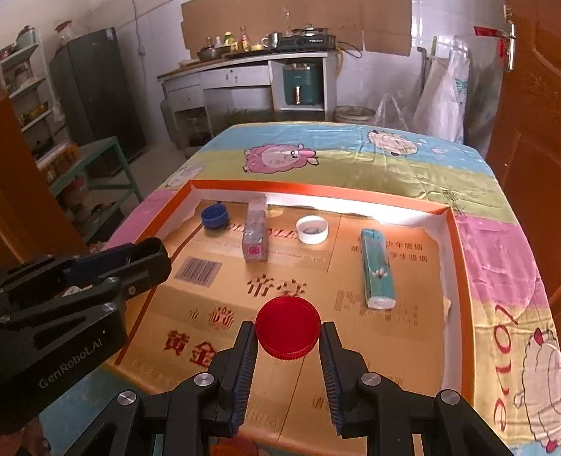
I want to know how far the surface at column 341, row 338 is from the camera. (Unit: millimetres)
approx. 170mm
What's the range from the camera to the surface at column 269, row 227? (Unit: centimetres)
approx. 26.8cm
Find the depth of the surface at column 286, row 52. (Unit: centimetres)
approx. 125.5cm
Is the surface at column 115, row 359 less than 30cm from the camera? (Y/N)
Y
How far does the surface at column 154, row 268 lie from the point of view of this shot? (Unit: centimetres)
approx. 14.4cm
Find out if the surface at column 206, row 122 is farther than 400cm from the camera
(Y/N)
N
